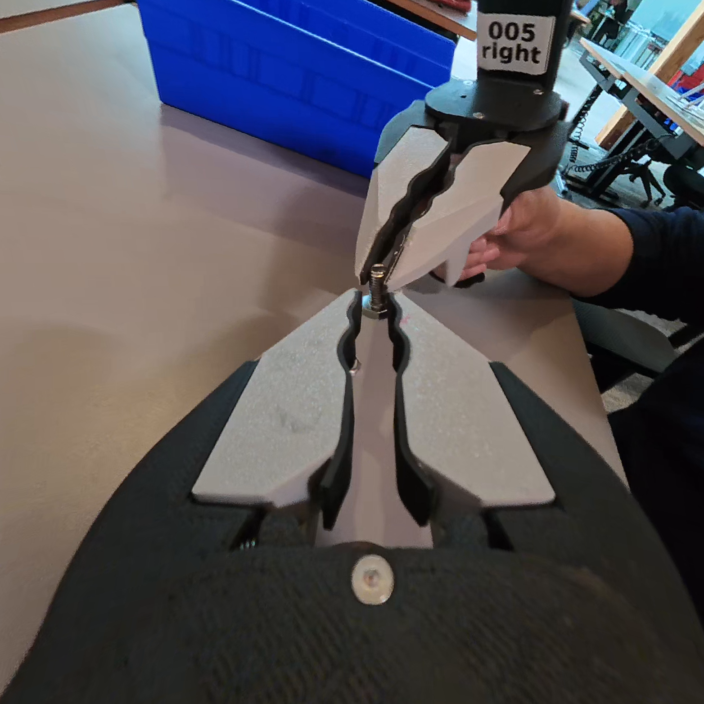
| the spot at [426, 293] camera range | 292 mm |
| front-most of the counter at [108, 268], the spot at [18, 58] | the counter at [108, 268] |
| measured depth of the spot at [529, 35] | 166 mm |
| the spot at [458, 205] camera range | 144 mm |
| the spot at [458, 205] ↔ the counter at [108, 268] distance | 205 mm |
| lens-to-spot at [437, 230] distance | 141 mm |
